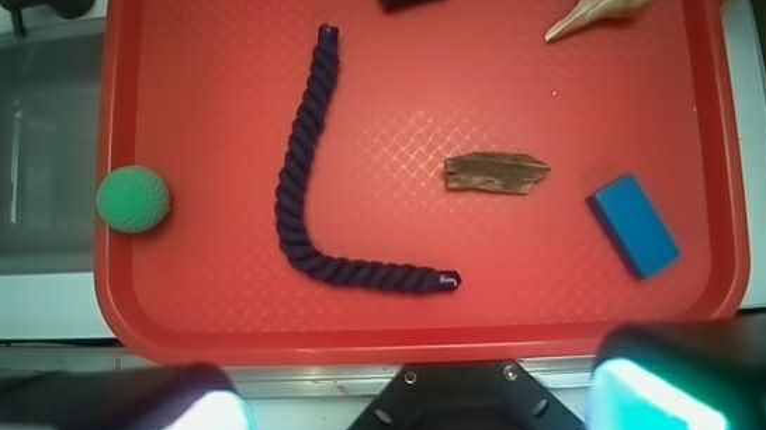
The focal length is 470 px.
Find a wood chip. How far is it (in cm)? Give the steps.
Position in the image: (495, 174)
Edges: (444, 169), (546, 175)
Size in pixels = √((546 - 444)² + (175 - 169)²) = 102 px
True size ≈ 6.1 cm
Distance from the camera = focal length × true size / size in pixels = 470 × 6.1 / 102 = 28.1 cm
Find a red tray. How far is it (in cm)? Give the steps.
Position in the image: (423, 339)
Edges: (99, 143), (732, 119)
Size in pixels = √((732 - 99)² + (143 - 119)²) = 633 px
True size ≈ 38.7 cm
Distance from the camera = focal length × true size / size in pixels = 470 × 38.7 / 633 = 28.7 cm
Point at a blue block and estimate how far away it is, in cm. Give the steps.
Position in the image: (633, 225)
Edges: (607, 184), (661, 270)
Size in pixels = √((661 - 607)² + (270 - 184)²) = 102 px
True size ≈ 6.0 cm
Distance from the camera = focal length × true size / size in pixels = 470 × 6.0 / 102 = 27.6 cm
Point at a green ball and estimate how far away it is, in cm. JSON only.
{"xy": [134, 200], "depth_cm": 25.2}
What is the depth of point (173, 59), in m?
0.286
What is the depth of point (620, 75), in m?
0.288
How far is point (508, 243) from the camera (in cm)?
27.8
